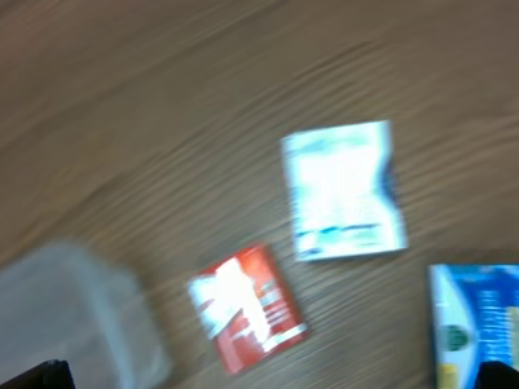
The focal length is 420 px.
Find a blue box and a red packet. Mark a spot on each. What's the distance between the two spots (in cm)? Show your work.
Blue box: at (491, 297), depth ≈ 31.5 cm
Red packet: at (251, 321), depth ≈ 33.9 cm
Gap across the image ≈ 18.2 cm
Depth gap = 33.9 − 31.5 = 2.4 cm
Distance = √(gap across the image² + depth gap²) = √(18.2² + 2.4²) = 18.4 cm
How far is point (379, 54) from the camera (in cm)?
39.2
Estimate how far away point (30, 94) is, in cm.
45.1
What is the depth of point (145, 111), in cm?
42.4
